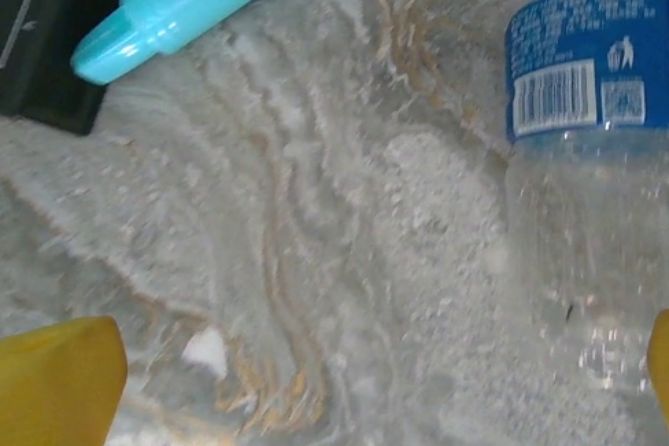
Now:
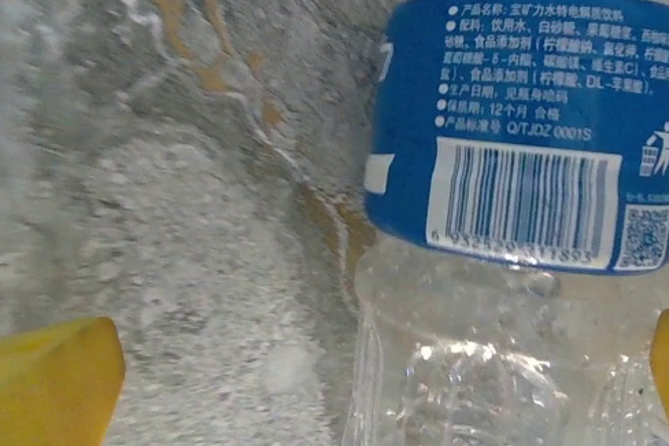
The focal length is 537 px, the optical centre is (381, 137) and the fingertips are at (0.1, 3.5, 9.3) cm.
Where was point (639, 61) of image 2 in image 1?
[595, 11]
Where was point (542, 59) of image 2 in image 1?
[545, 26]
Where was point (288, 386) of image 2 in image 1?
[500, 270]
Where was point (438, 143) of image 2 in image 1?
[514, 84]
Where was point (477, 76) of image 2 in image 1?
[522, 45]
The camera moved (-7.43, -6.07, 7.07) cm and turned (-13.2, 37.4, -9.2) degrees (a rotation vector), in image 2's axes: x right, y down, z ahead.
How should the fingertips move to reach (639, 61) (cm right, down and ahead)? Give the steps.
Match in image 1: (595, 11)
Lens distortion: small
Corrected for the turn = (595, 11) rotated by (13.2, -37.4, 9.2) degrees = (261, -114)
Parallax in x = 261 - 639 = -378 px
Pixels from centre = 261 - 381 = -120 px
Depth = (focal length * move right - pixels from centre * move ahead) / parallax = (537 * (-7.43) - (-120) * 7.07) / (-378) = (-3989.91 - (-848.4)) / (-378) = -3141.51 / (-378) = 8.3 cm
Right of the camera = (x - centre x) * depth / focal length = (639 - 381) * 8.3 / 537 = 4.0 cm
Down from the camera = (y - centre y) * depth / focal length = (61 - 137) * 8.3 / 537 = -1.2 cm
From the fingertips = (right, down, depth) - fingertips = (4.0, -1.2, 8.3) - (0.1, 3.5, 9.3) = (3.9, -4.7, -1.0) cm
Between the fingers? no
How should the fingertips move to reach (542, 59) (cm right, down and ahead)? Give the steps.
Match in image 1: (545, 26)
Lens distortion: small
Corrected for the turn = (545, 26) rotated by (13.2, -37.4, 9.2) degrees = (209, -117)
Parallax in x = 209 - 542 = -333 px
Pixels from centre = 209 - 381 = -172 px
Depth = (focal length * move right - pixels from centre * move ahead) / parallax = (537 * (-7.43) - (-172) * 7.07) / (-333) = (-3989.91 - (-1216.04)) / (-333) = -2773.87 / (-333) = 8.3 cm
Right of the camera = (x - centre x) * depth / focal length = (542 - 381) * 8.3 / 537 = 2.5 cm
Down from the camera = (y - centre y) * depth / focal length = (59 - 137) * 8.3 / 537 = -1.2 cm
From the fingertips = (right, down, depth) - fingertips = (2.5, -1.2, 8.3) - (0.1, 3.5, 9.3) = (2.4, -4.7, -1.0) cm
Between the fingers? no
